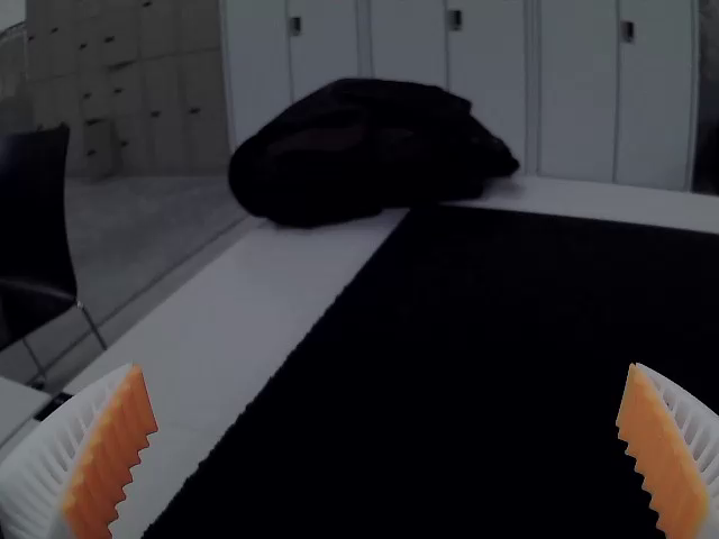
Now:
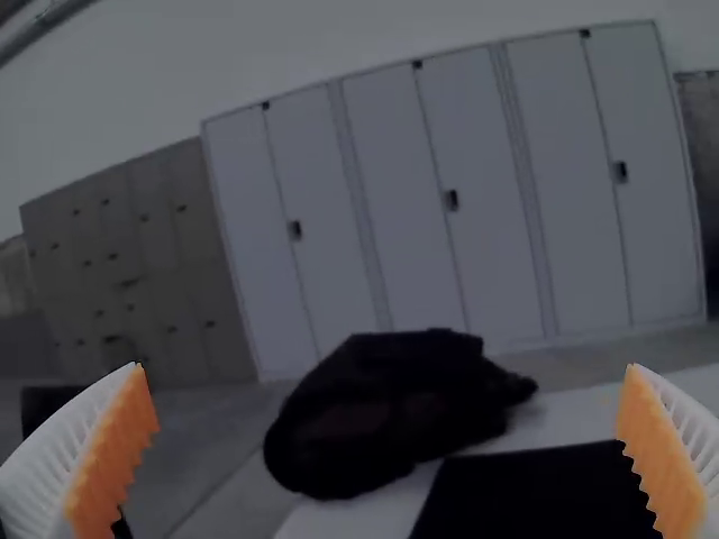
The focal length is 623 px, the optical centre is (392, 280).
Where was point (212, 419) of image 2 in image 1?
[180, 203]
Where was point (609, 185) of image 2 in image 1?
[614, 42]
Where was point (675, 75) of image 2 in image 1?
out of view
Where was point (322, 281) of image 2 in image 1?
[313, 78]
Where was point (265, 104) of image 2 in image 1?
out of view
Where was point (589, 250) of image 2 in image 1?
[584, 98]
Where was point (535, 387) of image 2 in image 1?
[517, 166]
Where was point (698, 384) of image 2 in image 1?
[684, 202]
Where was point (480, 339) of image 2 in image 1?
[468, 103]
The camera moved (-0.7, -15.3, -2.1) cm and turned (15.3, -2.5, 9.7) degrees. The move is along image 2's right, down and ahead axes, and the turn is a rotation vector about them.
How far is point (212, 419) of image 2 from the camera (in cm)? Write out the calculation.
Same point in image 1: (180, 203)
Lens distortion: too large to triangulate
Depth by eye ≈ 346.3 cm
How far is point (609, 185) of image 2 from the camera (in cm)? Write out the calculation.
Same point in image 1: (614, 42)
Lens distortion: too large to triangulate
Depth by eye ≈ 305.9 cm
